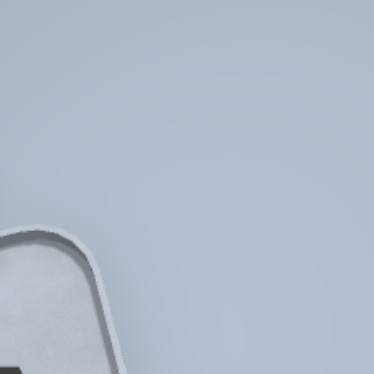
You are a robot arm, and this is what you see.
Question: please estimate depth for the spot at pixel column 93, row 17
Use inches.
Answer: Around 10.2 in

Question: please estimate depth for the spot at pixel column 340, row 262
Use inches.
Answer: Around 7.8 in

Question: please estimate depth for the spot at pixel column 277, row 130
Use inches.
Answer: Around 9.0 in

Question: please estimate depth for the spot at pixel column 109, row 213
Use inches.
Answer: Around 7.9 in

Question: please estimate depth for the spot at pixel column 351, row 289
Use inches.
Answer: Around 7.6 in

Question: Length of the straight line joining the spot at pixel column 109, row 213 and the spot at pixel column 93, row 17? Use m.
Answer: Around 0.130 m

